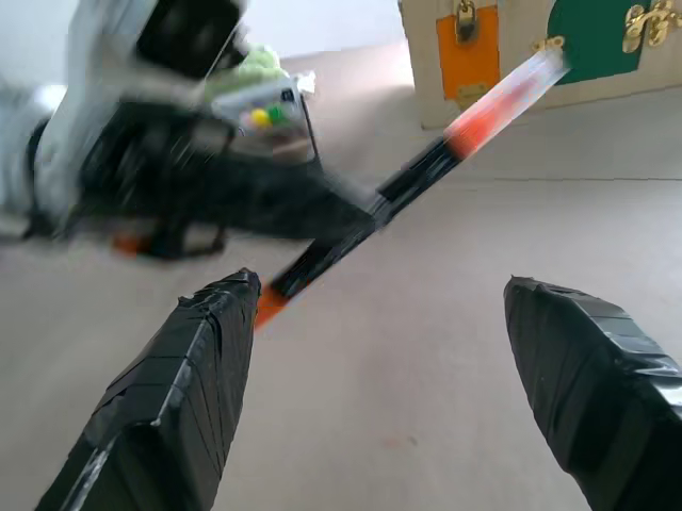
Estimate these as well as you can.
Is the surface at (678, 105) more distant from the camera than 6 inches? Yes
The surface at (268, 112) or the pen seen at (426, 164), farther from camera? The surface at (268, 112)
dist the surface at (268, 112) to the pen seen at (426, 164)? 22.7 centimeters
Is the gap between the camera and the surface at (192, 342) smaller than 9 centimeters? Yes
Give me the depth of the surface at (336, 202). 13.9 centimeters
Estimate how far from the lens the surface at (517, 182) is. 31.2 centimeters
